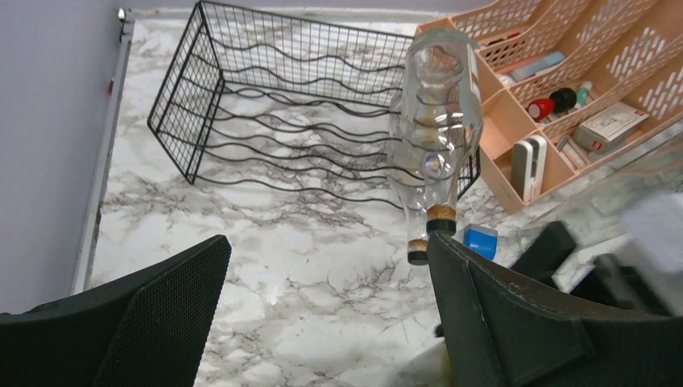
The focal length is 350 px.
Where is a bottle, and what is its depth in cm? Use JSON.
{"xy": [442, 121], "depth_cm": 36.4}
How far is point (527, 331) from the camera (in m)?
0.073
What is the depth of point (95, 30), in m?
0.558
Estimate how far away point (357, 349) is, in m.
0.436
